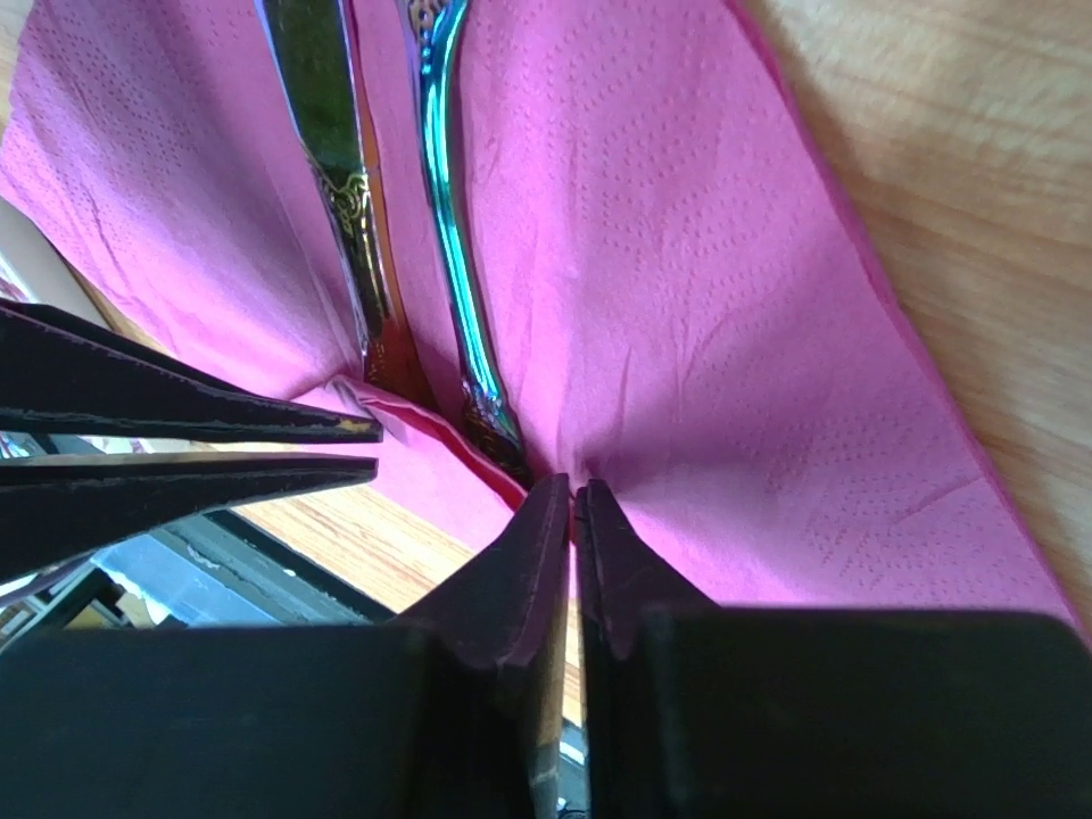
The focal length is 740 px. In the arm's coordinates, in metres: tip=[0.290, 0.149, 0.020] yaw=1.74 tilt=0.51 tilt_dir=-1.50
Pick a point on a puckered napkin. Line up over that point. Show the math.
Puckered napkin: at (673, 290)
Spot straight below the gripper: (580, 474)
Gap right in the image ≈ 0.016 m
Gap up in the image ≈ 0.055 m
Image right, in the arm's axes = (cos(yaw), sin(yaw)) = (cos(1.74), sin(1.74)) = (-0.168, 0.986)
Image up, in the arm's axes = (-sin(yaw), cos(yaw)) = (-0.986, -0.168)
Move = gap right × image right + gap up × image up = 0.016 × (-0.168, 0.986) + 0.055 × (-0.986, -0.168) = (-0.057, 0.007) m
New position = tip + move = (0.290, 0.149) + (-0.057, 0.007) = (0.233, 0.156) m
Distance to move = √((-0.057)² + 0.007²) = 0.057 m
Lined up before moving (within 0.02 m)? 0.057 ≥ 0.02, so no
